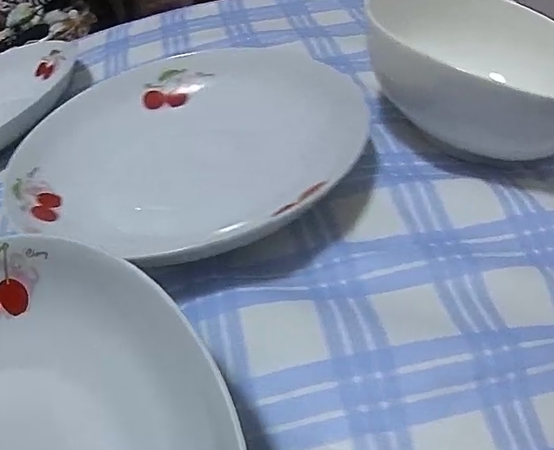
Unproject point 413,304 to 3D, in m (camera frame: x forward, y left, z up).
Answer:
(0.185, -0.054, -0.029)

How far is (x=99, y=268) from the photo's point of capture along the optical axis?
0.485 feet

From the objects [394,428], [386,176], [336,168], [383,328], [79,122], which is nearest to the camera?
[394,428]

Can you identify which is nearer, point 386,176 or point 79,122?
point 386,176

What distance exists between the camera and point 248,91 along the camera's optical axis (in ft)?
1.00

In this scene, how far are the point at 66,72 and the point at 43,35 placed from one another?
1007mm

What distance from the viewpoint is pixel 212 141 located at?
27.3 cm

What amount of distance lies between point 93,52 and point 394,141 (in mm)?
281

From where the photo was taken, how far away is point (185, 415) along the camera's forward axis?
12.5cm

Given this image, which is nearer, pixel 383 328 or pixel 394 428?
pixel 394 428

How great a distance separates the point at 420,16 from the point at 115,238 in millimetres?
219

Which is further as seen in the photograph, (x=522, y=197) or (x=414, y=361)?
(x=522, y=197)

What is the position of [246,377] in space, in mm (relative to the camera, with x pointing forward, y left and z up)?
(169, 11, -54)

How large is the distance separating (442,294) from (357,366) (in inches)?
1.91

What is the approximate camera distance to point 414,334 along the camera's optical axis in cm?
17.6

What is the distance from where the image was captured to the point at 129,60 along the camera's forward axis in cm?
36.8

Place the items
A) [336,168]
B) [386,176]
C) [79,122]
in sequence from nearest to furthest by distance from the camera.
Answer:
[336,168] < [386,176] < [79,122]

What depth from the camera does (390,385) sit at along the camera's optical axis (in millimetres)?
163

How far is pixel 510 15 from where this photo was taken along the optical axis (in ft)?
0.88

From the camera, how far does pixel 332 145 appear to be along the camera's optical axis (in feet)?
0.79

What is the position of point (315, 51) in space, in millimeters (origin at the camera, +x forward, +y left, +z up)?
(336, -29, 126)
